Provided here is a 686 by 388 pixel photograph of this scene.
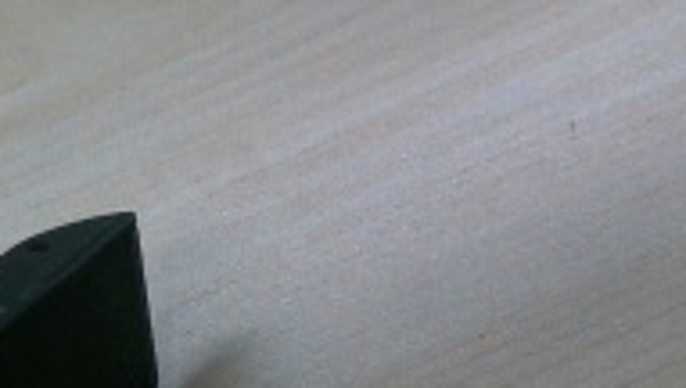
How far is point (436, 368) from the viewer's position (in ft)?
0.457

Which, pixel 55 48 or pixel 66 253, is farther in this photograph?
pixel 55 48

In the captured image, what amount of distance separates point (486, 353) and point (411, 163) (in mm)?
43

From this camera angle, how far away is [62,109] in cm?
17.9

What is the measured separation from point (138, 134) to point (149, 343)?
0.071 m

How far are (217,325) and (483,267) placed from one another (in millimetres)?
51

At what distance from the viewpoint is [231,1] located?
0.187 meters

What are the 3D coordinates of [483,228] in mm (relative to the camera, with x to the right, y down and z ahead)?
(28, 7, 150)

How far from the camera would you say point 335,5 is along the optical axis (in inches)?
7.14

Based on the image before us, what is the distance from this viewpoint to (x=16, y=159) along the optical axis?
0.576 feet

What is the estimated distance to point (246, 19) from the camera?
183 mm

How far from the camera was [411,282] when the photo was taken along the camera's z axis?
0.148 metres

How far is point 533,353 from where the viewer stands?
137 mm

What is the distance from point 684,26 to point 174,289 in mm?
121

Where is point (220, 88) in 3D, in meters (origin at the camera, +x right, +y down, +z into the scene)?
(-0.026, -0.023, 0.176)

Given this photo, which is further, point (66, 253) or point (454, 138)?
point (454, 138)

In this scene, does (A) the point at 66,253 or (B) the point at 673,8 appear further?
(B) the point at 673,8

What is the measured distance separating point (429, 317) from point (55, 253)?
0.235 ft

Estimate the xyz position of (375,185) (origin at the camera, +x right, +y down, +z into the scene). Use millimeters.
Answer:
(7, -2, 159)

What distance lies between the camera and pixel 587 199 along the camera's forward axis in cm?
14.9

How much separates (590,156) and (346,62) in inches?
2.25
